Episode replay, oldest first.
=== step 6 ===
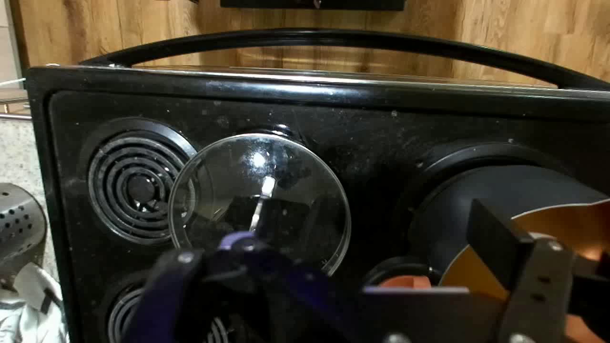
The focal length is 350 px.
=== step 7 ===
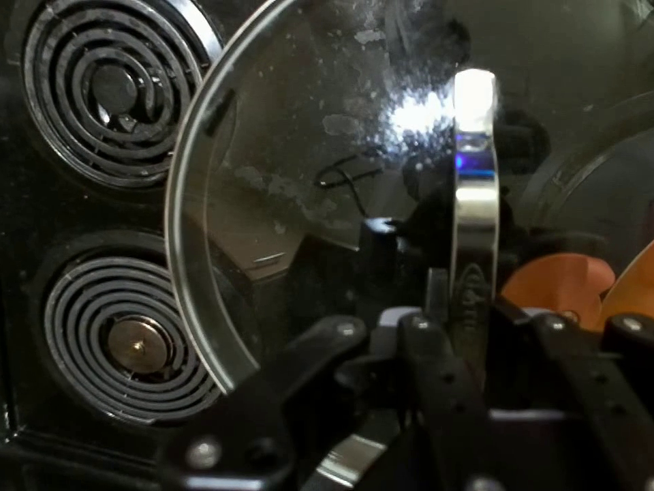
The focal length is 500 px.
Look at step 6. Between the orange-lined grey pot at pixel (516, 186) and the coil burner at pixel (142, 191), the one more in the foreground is the orange-lined grey pot.
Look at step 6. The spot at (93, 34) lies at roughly 52 inches from the camera.
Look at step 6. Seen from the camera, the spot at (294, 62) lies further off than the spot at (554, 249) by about 43 inches.
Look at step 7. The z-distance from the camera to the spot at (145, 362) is 20 inches.
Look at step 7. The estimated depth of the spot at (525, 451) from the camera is 3 inches.
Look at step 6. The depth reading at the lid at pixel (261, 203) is 18 inches.
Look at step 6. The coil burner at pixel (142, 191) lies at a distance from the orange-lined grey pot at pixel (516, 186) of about 17 inches.
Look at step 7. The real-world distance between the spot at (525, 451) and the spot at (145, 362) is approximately 19 inches.
